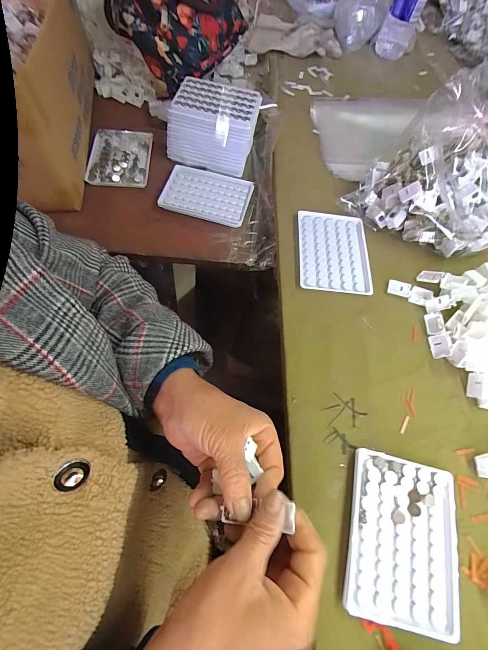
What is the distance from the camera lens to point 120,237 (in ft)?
1.53

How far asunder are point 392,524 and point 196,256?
386 mm

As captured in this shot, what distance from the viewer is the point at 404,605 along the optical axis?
27.4cm

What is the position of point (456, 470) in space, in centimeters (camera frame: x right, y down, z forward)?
(21.8, 14.9, 33.6)

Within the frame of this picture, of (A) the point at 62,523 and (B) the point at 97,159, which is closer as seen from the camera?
(A) the point at 62,523

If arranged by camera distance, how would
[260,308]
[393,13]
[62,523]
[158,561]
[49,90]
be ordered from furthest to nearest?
1. [260,308]
2. [393,13]
3. [49,90]
4. [158,561]
5. [62,523]

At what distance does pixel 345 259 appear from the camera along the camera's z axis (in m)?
0.44

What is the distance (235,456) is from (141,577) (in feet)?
0.57

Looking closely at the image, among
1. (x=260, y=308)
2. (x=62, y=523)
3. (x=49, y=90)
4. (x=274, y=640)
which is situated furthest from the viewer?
(x=260, y=308)

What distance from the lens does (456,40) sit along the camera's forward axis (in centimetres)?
71.2

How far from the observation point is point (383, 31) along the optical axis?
67.3cm

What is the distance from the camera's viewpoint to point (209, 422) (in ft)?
0.84

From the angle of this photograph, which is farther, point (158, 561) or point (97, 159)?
point (97, 159)

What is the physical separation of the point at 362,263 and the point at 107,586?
0.42 metres

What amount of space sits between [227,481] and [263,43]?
82.8cm

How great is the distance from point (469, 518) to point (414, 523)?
0.207 ft

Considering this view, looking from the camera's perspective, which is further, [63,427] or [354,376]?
[354,376]

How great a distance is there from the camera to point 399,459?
0.32 metres

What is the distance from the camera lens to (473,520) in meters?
0.32

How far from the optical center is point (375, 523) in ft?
0.98

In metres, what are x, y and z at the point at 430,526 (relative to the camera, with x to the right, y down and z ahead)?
(0.172, 0.186, 0.301)

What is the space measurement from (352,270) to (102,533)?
38.1cm

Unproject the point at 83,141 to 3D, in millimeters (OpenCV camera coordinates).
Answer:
(-249, -284, 507)
